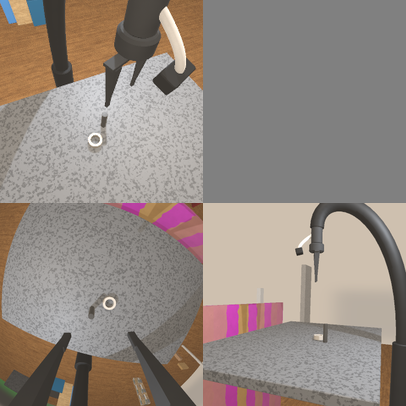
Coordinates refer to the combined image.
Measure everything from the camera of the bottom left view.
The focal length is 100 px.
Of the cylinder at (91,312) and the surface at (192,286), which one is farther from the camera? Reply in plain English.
Of the surface at (192,286) and the cylinder at (91,312), the camera is farther from the surface at (192,286).
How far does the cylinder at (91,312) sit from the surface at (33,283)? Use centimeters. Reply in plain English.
distance from the surface at (33,283) to the cylinder at (91,312) is roughly 27.7cm
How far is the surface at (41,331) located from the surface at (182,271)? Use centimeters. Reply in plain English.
The segment joining the surface at (41,331) and the surface at (182,271) has a length of 72.7cm.
